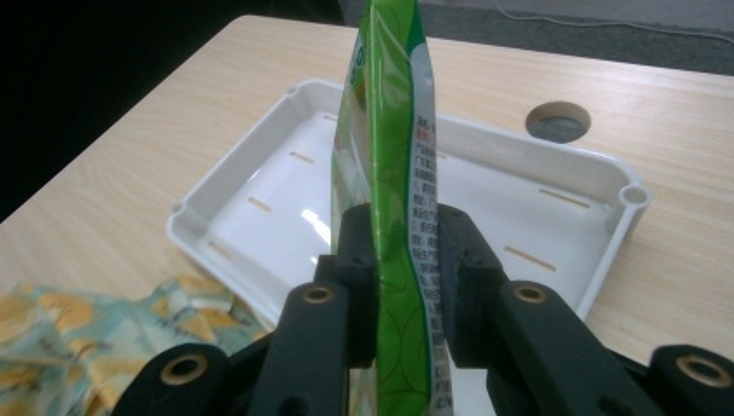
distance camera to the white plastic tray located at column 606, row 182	24.4 centimetres
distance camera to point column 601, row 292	23.2 centimetres
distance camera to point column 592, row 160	24.0 centimetres
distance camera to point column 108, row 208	43.1 centimetres
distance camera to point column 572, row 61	34.2 centimetres
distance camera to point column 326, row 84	37.1 centimetres
